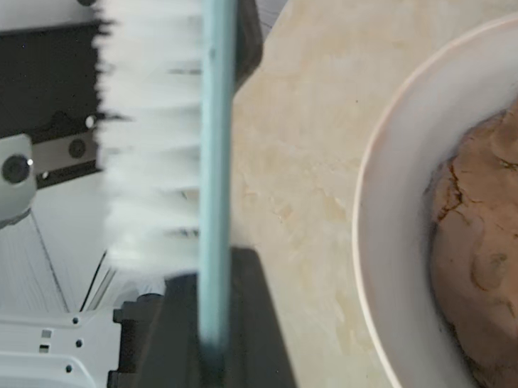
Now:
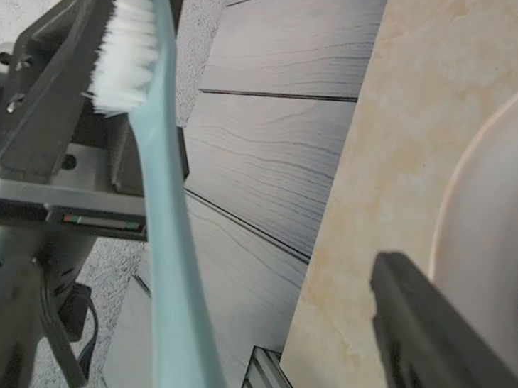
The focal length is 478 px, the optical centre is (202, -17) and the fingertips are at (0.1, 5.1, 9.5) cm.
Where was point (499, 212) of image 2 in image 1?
[433, 119]
